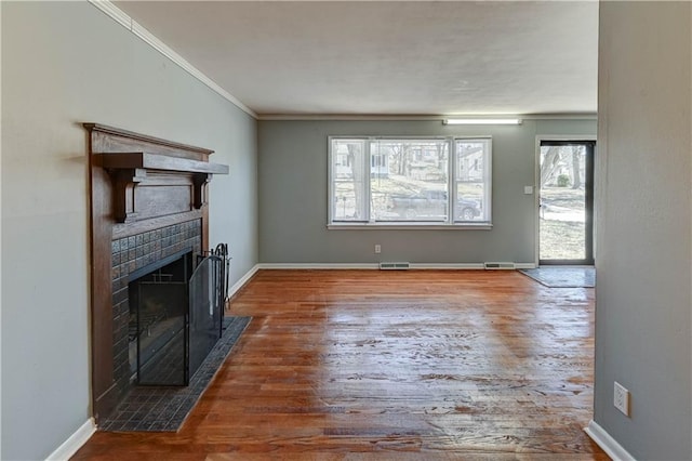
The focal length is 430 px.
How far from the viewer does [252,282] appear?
5.70 m

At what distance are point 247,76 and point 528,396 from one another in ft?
11.5

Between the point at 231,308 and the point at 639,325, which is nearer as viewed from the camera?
the point at 639,325

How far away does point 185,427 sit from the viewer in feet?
7.39

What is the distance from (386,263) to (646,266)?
4.90 meters

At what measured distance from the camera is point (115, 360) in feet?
7.93

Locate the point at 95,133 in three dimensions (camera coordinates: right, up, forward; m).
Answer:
(-1.27, 0.49, 2.20)

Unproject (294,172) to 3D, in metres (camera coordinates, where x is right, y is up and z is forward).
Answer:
(-0.78, 0.88, 6.54)

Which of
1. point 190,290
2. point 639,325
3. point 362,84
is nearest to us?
point 639,325

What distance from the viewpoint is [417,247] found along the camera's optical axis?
662cm

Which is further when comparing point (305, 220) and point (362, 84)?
point (305, 220)

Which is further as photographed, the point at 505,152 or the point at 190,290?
the point at 505,152

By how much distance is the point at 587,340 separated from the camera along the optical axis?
3.54 meters

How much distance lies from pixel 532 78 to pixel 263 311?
139 inches

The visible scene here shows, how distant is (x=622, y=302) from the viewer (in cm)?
191

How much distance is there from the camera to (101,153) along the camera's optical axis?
7.30ft

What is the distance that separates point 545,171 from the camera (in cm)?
664

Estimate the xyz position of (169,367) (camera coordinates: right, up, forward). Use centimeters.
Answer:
(-117, -91, 287)

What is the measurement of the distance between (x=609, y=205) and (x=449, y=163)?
4.64 meters

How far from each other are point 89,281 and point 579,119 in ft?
21.8

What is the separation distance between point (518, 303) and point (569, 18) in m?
2.93

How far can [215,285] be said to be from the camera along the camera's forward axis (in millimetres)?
3492

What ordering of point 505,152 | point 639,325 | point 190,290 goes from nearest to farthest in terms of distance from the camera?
1. point 639,325
2. point 190,290
3. point 505,152
